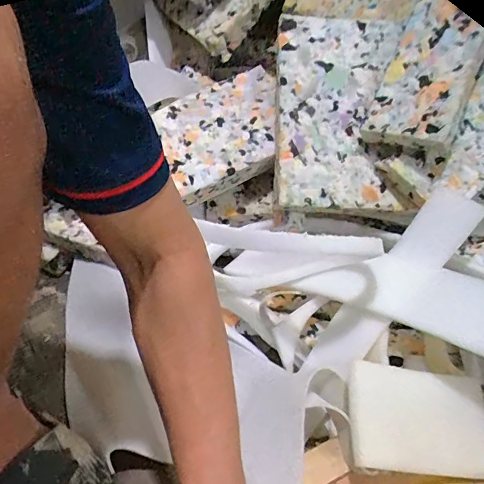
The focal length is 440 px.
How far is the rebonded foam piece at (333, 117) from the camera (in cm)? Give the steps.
Edge pixels: (340, 18), (338, 208)
Real span ~ 27.1 cm
Span in pixels = sqrt((340 - 338)**2 + (208 - 18)**2) = 190 px
Distance = focal length * real span / span in pixels = 440 * 27.1 / 190 = 62.8 cm
